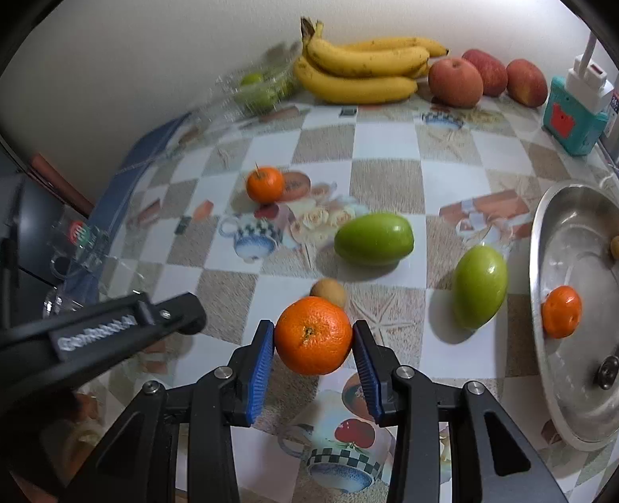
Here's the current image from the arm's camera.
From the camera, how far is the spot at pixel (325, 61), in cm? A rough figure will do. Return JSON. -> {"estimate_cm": 25}
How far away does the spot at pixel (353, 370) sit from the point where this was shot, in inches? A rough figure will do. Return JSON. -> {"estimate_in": 6}
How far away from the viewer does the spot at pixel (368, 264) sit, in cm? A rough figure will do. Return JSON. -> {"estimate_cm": 17}
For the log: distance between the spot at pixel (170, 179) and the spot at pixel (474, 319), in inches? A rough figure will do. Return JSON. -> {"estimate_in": 16}
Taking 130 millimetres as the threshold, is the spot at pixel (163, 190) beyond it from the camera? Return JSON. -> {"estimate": true}
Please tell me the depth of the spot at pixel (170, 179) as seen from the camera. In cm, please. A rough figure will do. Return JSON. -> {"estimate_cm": 32}
